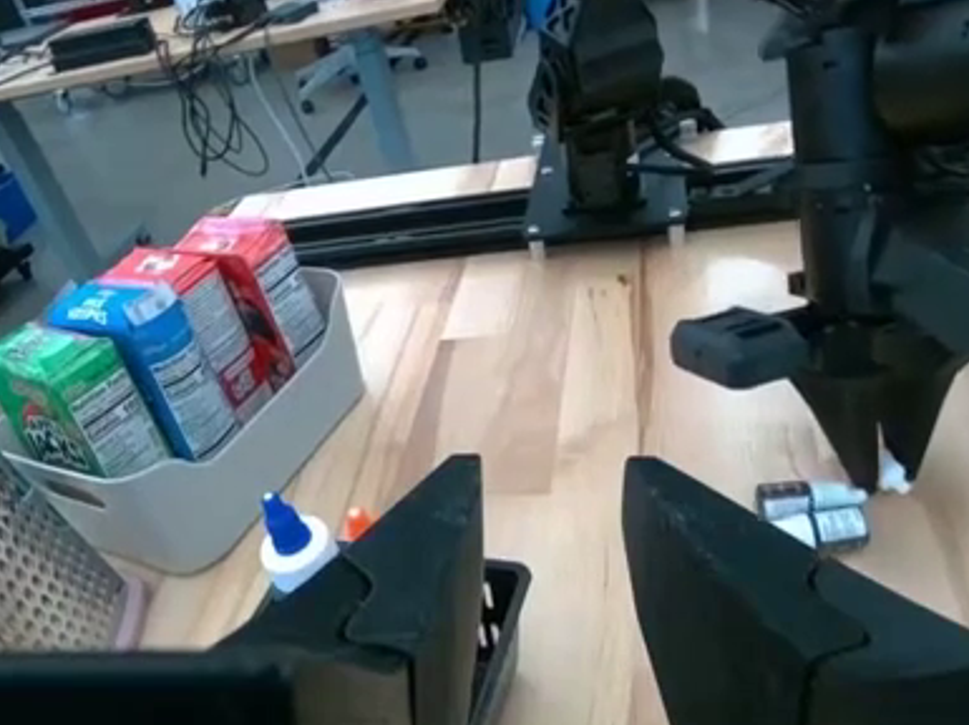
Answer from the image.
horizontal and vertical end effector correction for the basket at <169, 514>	Left by 17.1 centimetres, down by 16.2 centimetres.
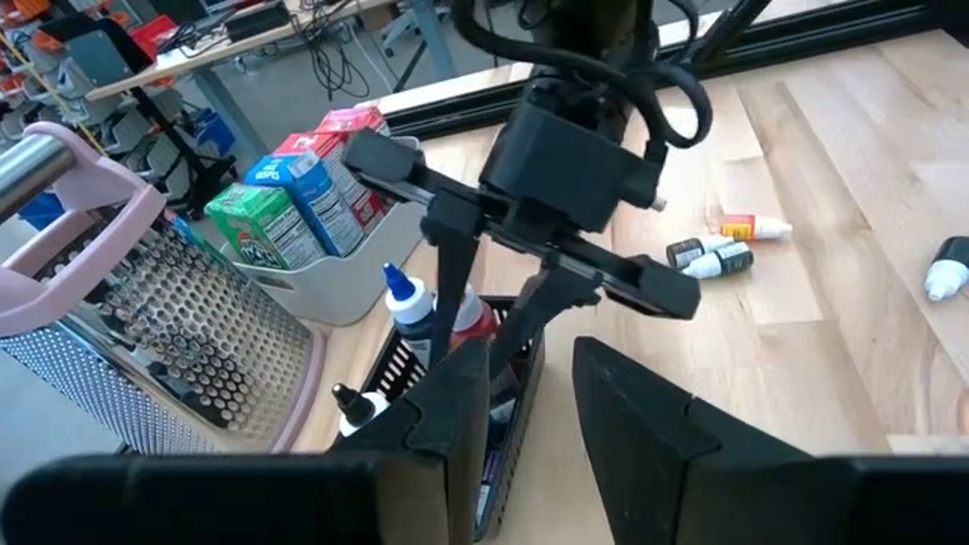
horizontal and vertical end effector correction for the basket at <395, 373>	Left by 7.7 centimetres, down by 12.9 centimetres.
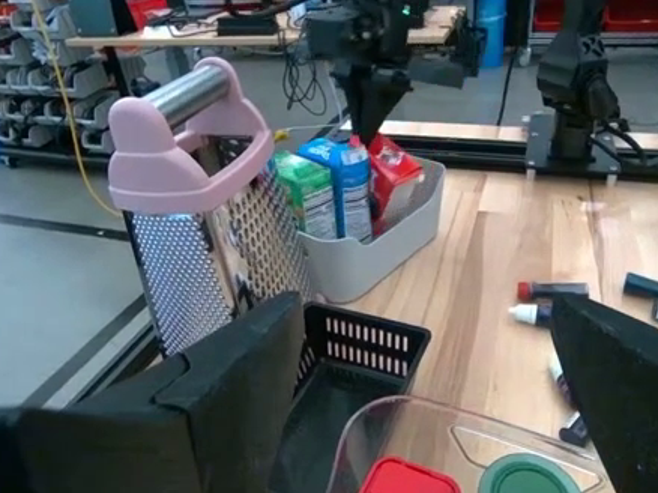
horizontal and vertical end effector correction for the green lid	Right by 5.1 centimetres, down by 12.4 centimetres.
